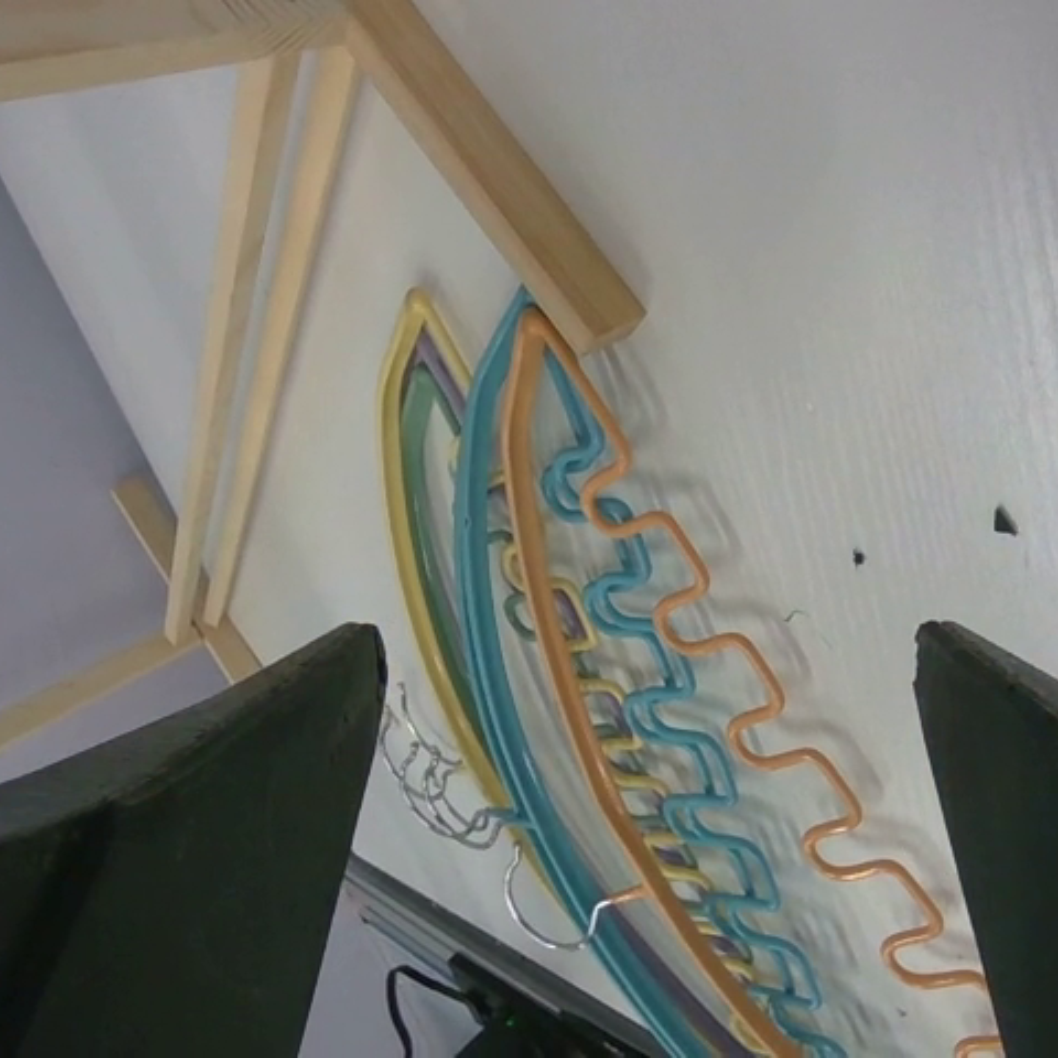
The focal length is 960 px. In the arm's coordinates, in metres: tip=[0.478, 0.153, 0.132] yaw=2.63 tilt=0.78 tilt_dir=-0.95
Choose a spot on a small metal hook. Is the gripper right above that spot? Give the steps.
Small metal hook: at (629, 893)
Going straight down, the gripper lands at: (988, 394)
Offset right in the picture ≈ -0.098 m
Offset up in the picture ≈ -0.255 m
Picture right, in the arm's axes = (cos(yaw), sin(yaw)) = (cos(2.63), sin(2.63)) = (-0.872, 0.490)
Picture up, in the arm's axes = (-sin(yaw), cos(yaw)) = (-0.490, -0.872)
Move = offset right * picture right + offset up * picture up = -0.098 * (-0.872, 0.490) + (-0.255) * (-0.490, -0.872) = (0.210, 0.174) m
New position = tip + move = (0.478, 0.153) + (0.210, 0.174) = (0.688, 0.327) m
Distance to move = sqrt(0.210^2 + 0.174^2) = 0.273 m
Lined up (within 0.02 m)? 0.273 >= 0.02, so no
